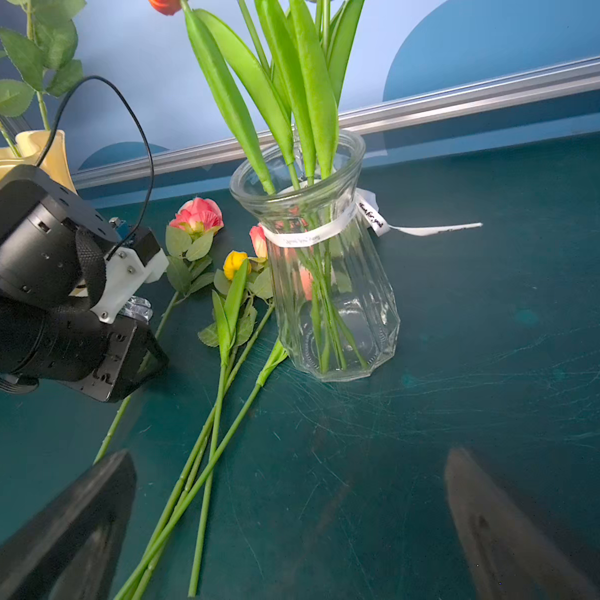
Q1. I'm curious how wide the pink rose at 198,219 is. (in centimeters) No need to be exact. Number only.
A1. 7

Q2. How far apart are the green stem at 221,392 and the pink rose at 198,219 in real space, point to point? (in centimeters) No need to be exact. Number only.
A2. 29

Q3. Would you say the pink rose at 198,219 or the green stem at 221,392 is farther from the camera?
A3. pink rose

